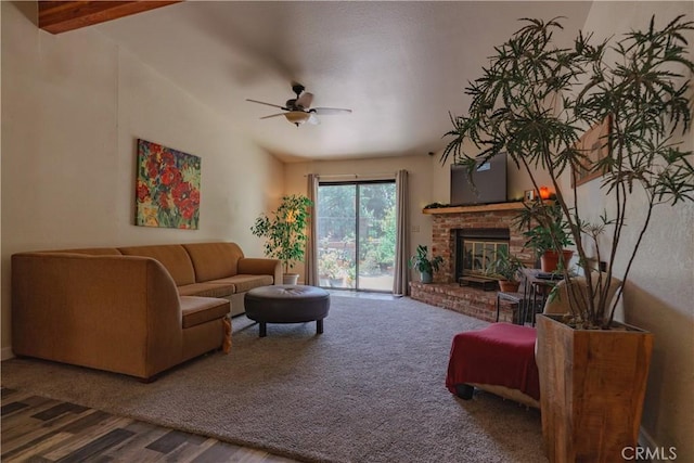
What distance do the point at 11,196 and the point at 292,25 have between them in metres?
2.74

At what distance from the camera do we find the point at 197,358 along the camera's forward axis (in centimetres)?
302

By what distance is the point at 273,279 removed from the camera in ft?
16.9

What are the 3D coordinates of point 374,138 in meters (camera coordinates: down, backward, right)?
(-1.48, -5.72, 0.44)

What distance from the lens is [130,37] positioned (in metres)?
3.71

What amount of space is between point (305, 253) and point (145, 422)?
16.1 ft

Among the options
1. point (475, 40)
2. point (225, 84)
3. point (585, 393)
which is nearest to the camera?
point (585, 393)

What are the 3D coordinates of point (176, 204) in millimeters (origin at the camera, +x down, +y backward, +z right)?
(-352, -4688, -2215)

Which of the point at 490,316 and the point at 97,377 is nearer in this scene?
the point at 97,377

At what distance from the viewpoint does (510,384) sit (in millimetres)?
2111

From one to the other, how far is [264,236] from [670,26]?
6.09 metres

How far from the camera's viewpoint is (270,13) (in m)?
3.14

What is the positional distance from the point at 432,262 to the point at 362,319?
2045mm

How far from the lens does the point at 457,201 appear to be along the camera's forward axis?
579 centimetres

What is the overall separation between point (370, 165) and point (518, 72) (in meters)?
5.23

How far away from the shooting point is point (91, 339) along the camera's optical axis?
2.65 meters

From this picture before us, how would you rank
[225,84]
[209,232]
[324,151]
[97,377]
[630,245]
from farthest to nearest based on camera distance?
1. [324,151]
2. [209,232]
3. [225,84]
4. [97,377]
5. [630,245]

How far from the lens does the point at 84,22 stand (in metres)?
3.08

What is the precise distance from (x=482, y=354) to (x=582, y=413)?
0.80 metres

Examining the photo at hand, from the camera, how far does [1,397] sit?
2.28 m

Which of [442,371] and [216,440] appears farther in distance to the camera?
[442,371]

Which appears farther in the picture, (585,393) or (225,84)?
(225,84)

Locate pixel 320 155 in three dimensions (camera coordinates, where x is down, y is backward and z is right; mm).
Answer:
(-1409, -6711, -493)
